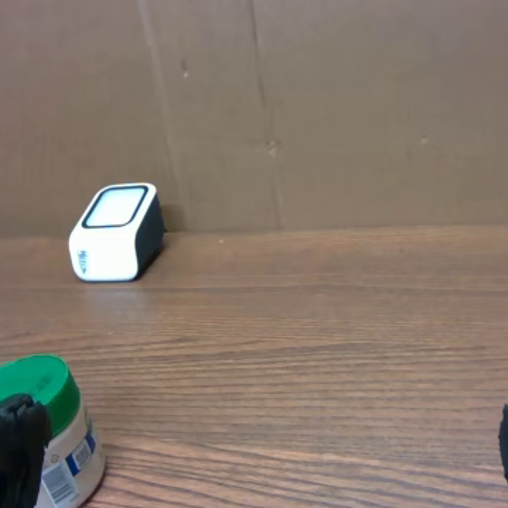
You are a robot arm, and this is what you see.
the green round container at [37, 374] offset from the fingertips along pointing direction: 149 mm
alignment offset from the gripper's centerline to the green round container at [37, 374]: left by 150 mm and down by 112 mm
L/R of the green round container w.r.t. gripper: left
